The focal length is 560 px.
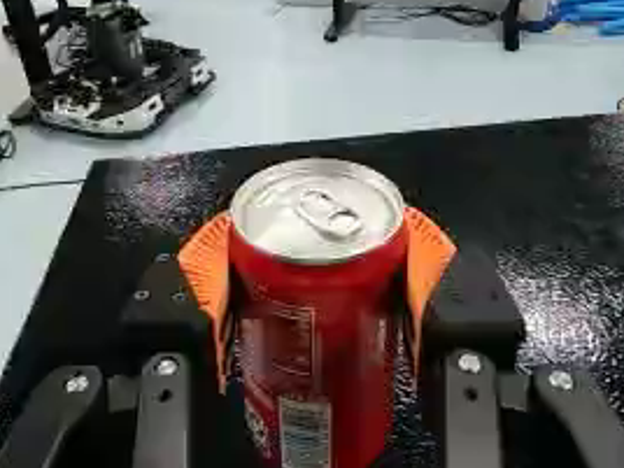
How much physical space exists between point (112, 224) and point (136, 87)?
1870 millimetres

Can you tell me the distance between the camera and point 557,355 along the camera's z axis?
10.20 inches

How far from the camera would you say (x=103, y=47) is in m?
2.005

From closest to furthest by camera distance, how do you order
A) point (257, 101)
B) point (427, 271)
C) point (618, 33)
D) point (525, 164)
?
point (427, 271), point (525, 164), point (257, 101), point (618, 33)

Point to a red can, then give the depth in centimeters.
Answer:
(320, 327), 17.1 centimeters

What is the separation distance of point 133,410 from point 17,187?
6.379 ft

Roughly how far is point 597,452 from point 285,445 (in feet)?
0.376

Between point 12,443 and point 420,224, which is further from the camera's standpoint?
point 420,224

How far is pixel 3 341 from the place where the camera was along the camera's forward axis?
1.338m

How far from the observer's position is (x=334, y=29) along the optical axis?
2751 mm

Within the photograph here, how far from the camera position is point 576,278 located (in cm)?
29.4

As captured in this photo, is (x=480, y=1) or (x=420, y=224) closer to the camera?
(x=420, y=224)

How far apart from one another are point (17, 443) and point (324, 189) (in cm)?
10.5

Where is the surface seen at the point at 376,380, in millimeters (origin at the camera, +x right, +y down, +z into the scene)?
(21, 47, 193)

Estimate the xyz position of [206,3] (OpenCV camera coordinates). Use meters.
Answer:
(-0.668, -1.446, 3.329)

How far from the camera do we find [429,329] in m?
0.140

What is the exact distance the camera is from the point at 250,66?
2.534m

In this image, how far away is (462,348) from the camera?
0.135 meters
